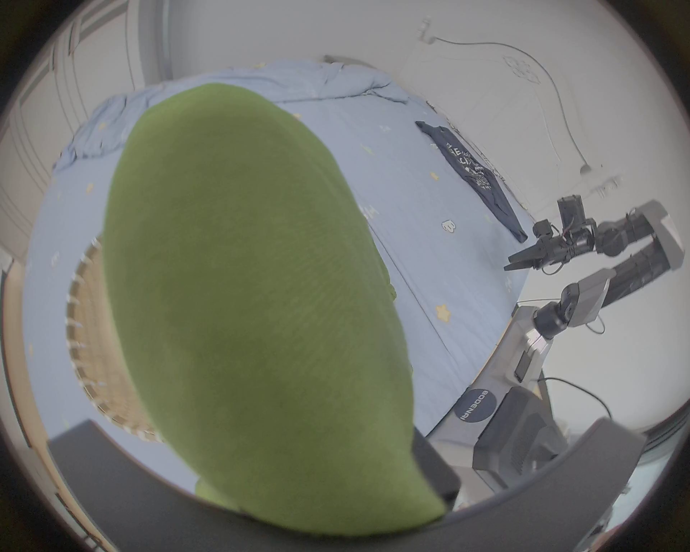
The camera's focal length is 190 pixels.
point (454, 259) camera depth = 39.2 cm
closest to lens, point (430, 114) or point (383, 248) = point (383, 248)
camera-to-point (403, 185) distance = 43.3 cm
